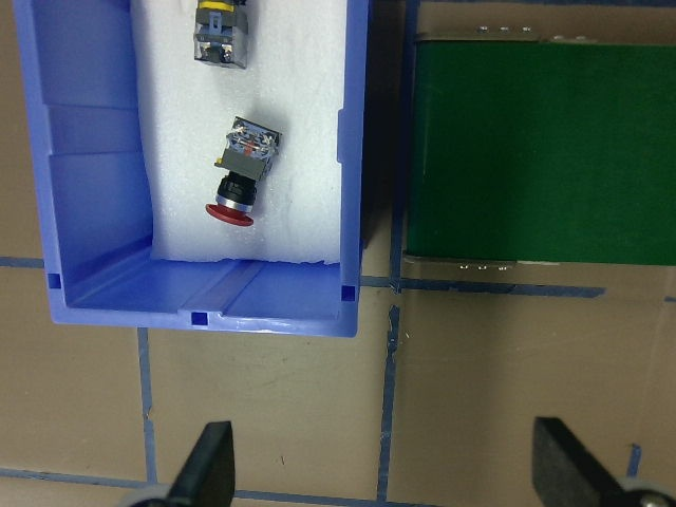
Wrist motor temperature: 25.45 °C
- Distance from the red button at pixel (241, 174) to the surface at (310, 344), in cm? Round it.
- approx. 18 cm
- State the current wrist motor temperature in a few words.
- 25.45 °C
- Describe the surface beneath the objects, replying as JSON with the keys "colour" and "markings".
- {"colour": "brown", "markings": "strips of blue tape"}
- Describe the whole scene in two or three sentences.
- A blue plastic bin lined with white foam sits at the upper left, holding two switch-like parts, one of them with a red mushroom-shaped button. To its right is a flat green surface like a conveyor belt, and the brown surface below is crossed by strips of blue tape. Two dark gripper fingers reach in from the bottom edge.
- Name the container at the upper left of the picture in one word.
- Bin
